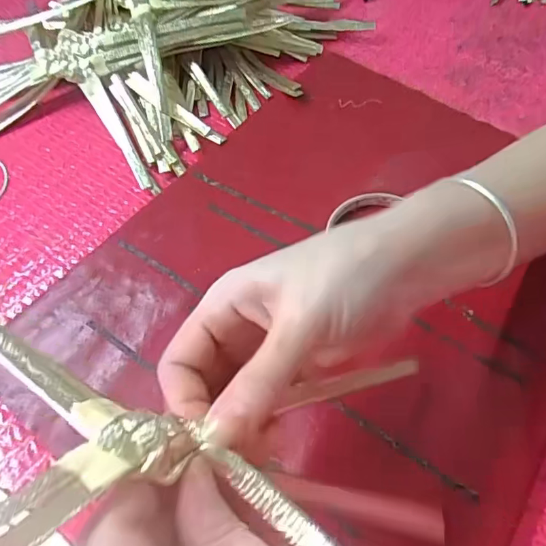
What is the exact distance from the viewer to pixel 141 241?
0.350 metres

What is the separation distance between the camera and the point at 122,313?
32.8 cm

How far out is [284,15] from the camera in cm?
47.7

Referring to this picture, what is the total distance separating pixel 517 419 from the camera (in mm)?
280

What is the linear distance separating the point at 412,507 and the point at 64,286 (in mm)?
249

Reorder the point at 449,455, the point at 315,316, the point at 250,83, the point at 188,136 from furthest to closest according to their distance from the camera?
1. the point at 250,83
2. the point at 188,136
3. the point at 449,455
4. the point at 315,316

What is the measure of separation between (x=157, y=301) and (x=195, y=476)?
18.0cm

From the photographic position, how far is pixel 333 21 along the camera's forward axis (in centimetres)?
49.8

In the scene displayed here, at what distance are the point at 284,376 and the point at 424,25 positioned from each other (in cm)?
48.1

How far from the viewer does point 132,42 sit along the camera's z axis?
0.437 metres

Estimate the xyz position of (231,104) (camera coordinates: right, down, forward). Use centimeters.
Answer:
(-3.9, -16.0, 45.6)

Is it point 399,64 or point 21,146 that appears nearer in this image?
point 21,146

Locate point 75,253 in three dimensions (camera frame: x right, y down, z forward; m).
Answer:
(-0.147, -0.015, 0.376)

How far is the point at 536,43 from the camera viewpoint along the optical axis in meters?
0.500

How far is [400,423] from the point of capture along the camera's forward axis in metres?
0.289

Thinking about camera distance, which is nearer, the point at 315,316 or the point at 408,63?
the point at 315,316

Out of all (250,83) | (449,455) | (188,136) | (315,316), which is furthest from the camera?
(250,83)

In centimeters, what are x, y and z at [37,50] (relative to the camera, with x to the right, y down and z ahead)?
(-21.3, -20.2, 44.2)

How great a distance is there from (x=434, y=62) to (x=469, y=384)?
0.344 m

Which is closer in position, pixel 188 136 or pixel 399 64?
pixel 188 136

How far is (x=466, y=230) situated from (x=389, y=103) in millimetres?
259

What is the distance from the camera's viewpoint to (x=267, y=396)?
173 mm

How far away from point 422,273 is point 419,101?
0.951ft
